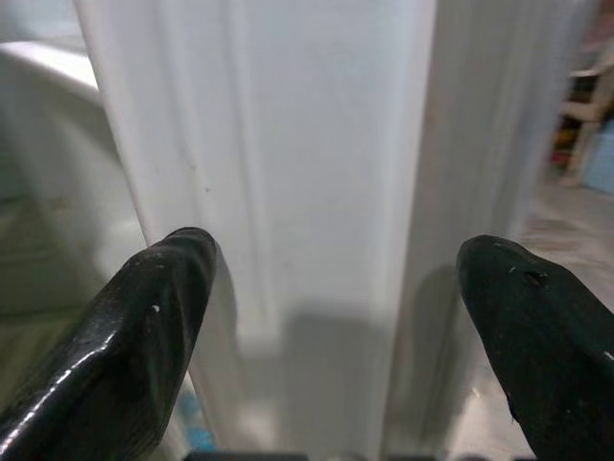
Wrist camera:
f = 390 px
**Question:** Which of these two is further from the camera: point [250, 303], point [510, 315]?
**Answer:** point [250, 303]

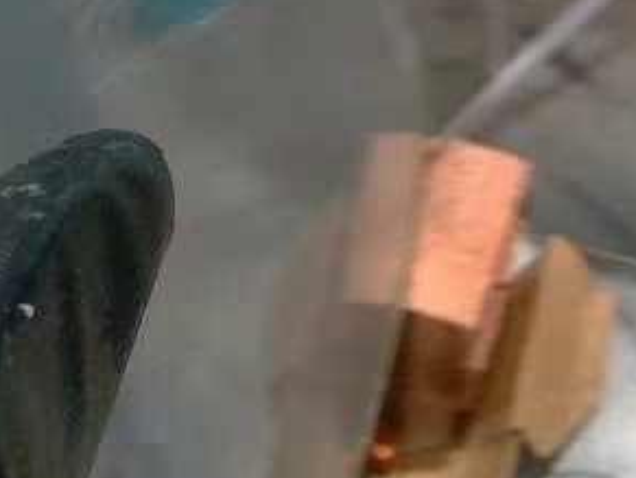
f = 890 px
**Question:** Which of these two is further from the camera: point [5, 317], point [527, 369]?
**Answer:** point [527, 369]

